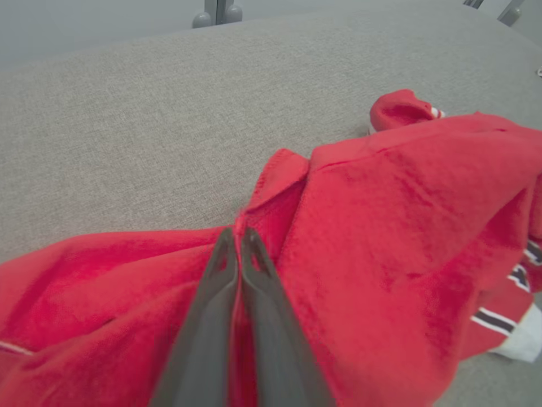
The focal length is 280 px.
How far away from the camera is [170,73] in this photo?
212 millimetres

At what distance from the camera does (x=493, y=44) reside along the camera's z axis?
0.382 metres

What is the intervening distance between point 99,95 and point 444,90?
30.1 cm

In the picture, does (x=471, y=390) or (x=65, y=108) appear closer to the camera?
(x=471, y=390)

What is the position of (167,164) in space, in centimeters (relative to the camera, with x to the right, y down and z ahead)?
(-6.3, -2.3, 16.3)

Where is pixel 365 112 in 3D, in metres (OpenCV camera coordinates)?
(0.075, -0.073, 0.228)

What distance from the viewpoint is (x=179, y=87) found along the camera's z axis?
7.99 inches

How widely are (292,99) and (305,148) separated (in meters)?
0.051

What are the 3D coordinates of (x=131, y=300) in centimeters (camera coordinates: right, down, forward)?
(-5.6, 3.9, 10.8)

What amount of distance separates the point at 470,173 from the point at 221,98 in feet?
0.529

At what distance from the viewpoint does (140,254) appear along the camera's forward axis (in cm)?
12.5

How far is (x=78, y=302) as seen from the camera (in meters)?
0.105

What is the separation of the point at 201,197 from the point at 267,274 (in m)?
0.089

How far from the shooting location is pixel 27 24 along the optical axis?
35.8 cm

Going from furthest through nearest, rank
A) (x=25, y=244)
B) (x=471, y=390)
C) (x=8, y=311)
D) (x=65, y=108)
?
1. (x=65, y=108)
2. (x=471, y=390)
3. (x=25, y=244)
4. (x=8, y=311)

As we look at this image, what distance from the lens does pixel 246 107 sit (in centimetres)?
20.4

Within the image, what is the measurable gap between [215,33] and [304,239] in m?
0.244

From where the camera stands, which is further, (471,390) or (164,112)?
(164,112)

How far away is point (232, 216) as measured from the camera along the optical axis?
6.06 inches

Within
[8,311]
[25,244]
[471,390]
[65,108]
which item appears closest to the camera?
[8,311]

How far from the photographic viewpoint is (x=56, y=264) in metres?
0.108

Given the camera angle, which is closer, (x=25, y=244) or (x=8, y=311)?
(x=8, y=311)

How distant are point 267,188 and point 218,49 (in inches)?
7.47
